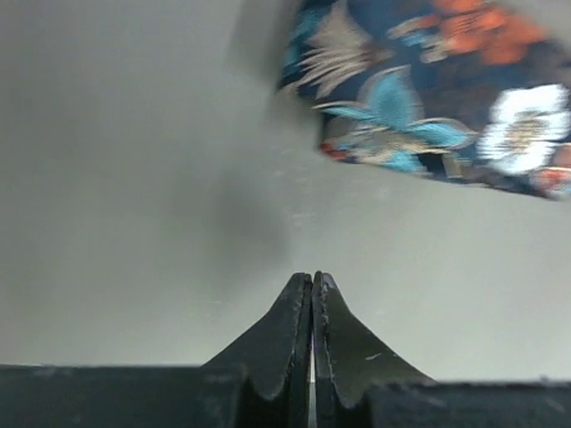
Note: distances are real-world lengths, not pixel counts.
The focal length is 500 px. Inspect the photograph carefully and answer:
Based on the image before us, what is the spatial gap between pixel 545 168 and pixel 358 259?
0.068m

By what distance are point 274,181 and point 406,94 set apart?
5.5 cm

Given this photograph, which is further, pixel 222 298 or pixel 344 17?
pixel 222 298

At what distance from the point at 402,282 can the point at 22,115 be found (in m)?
0.134

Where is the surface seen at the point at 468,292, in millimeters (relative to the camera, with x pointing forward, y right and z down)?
(198, 75, 32)

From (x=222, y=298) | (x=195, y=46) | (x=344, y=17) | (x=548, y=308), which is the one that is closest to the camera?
(x=344, y=17)

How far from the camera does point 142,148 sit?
13.7 cm

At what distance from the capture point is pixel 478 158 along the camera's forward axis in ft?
0.407

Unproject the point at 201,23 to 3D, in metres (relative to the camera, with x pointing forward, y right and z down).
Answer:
(0.130, -0.022, -0.050)

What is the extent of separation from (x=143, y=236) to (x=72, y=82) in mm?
46

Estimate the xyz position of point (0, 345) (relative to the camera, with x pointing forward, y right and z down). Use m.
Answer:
(0.143, -0.081, 0.037)

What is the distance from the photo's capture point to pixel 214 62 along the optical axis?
0.135m

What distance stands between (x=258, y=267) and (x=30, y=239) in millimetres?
66

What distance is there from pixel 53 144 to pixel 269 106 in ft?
0.192

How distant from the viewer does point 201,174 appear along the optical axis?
145 millimetres

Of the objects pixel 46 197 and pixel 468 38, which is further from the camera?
pixel 46 197

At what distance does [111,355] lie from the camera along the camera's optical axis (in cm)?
15.5

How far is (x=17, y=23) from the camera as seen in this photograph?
0.118 m

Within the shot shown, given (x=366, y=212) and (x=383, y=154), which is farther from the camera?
(x=366, y=212)

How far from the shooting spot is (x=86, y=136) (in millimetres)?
131

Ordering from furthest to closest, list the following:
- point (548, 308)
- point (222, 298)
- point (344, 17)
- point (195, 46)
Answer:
point (548, 308) > point (222, 298) > point (195, 46) > point (344, 17)

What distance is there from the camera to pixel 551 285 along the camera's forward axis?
8.41 inches

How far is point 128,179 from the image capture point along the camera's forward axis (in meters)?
0.138
